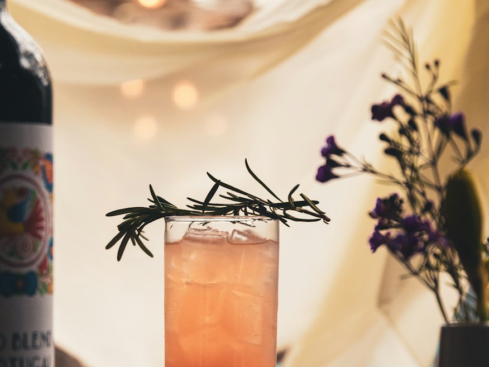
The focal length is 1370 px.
From the camera, how far is the rosemary garnish at pixel (214, 210)? Measure in cm. Digits only.
72.9
Find the distance between the tall drinking glass at pixel (221, 352) and the camera. Measure in cm. Digits only.
71.5
please estimate depth for the spot at (251, 339)
Measure in cm. Digits only.
72.1
In this image, which is closer: the spot at (232, 357) or the spot at (422, 223)?
spot at (422, 223)
Say the depth of the spot at (459, 264). Measure in cm. Digits only.
62.2
distance the tall drinking glass at pixel (221, 352) and the rosemary garnish at pixel (214, 210)
Measure in cm. Digits only.
7.6
